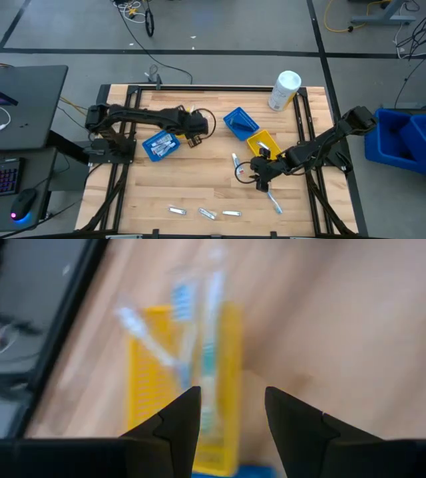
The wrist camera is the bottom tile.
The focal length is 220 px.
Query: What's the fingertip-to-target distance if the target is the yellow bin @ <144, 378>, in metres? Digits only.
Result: 0.141
